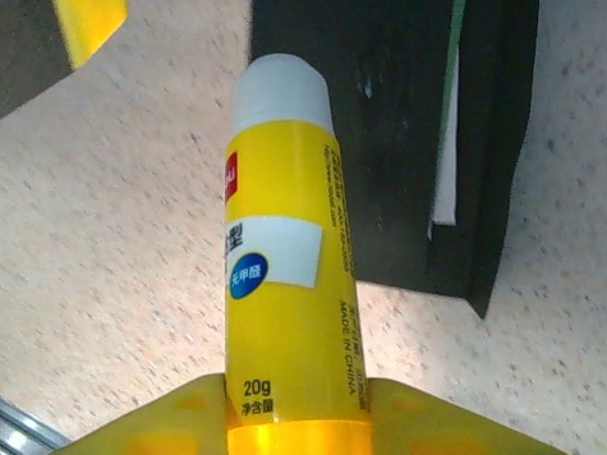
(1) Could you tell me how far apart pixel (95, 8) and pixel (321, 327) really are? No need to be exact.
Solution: approximately 153 millimetres
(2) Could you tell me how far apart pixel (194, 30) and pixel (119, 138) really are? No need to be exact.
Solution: approximately 87 millimetres
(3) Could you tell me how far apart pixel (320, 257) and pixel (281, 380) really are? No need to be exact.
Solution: approximately 22 millimetres
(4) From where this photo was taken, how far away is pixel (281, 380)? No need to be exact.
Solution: approximately 76 millimetres
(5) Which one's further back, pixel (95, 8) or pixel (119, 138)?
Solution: pixel (119, 138)
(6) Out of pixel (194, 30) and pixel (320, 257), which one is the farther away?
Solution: pixel (194, 30)
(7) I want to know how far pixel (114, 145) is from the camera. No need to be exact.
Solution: approximately 321 millimetres
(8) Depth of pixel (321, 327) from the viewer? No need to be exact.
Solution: approximately 81 millimetres
